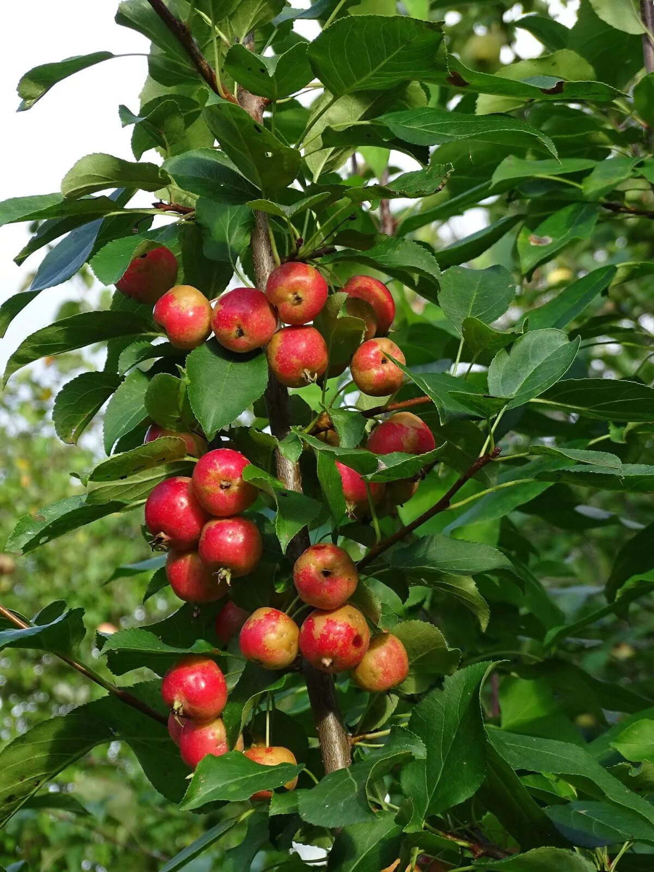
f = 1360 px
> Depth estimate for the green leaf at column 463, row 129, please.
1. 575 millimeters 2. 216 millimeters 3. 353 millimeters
1. 575 millimeters
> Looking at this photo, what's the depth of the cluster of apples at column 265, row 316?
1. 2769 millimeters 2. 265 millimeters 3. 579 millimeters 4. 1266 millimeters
3. 579 millimeters
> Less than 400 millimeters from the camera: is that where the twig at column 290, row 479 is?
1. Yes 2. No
2. No
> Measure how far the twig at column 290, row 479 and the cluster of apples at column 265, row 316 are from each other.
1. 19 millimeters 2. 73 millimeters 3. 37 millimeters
2. 73 millimeters
